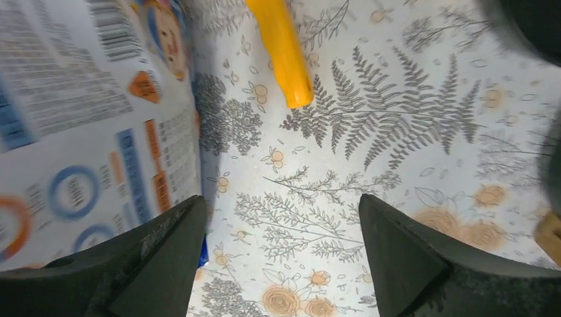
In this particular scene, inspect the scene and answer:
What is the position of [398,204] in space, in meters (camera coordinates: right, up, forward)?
(0.104, -0.041, 0.290)

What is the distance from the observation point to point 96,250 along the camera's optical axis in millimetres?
86

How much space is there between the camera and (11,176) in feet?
0.41

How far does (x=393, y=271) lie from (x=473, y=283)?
0.05 meters

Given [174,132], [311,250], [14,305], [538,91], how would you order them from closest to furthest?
[14,305] → [174,132] → [538,91] → [311,250]

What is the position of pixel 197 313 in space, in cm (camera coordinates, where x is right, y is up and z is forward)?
(-9.6, -18.0, 38.2)

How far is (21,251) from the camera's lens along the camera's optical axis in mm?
129

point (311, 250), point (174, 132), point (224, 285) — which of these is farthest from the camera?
point (224, 285)

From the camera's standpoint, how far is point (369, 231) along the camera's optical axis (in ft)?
0.43

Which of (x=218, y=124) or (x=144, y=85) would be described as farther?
(x=218, y=124)

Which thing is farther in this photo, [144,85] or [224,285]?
[224,285]

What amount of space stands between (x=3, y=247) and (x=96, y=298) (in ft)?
0.29

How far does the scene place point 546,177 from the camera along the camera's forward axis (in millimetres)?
258

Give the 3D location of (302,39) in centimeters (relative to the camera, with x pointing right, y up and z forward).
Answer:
(1.8, 9.5, 26.4)

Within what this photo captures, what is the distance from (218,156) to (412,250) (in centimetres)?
24.5

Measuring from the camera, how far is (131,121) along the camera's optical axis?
17.8cm

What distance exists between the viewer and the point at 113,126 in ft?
0.55

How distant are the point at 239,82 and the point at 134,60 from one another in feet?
0.36

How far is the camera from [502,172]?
0.865 ft

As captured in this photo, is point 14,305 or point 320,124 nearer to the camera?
point 14,305

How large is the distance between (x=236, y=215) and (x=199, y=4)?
19.3cm

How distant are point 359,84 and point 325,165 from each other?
7.5 centimetres

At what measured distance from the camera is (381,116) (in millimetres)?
270
